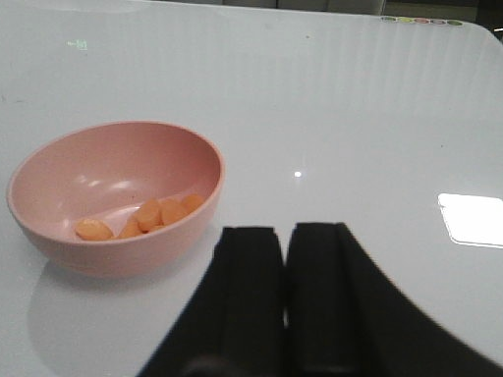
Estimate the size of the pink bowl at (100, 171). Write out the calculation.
True span ≈ 12.4 cm
Edge pixels: (7, 199), (218, 199)
Apparent span = 218 - 7 = 211 px
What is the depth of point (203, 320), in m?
0.078
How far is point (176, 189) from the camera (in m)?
0.376
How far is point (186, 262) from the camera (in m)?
0.336
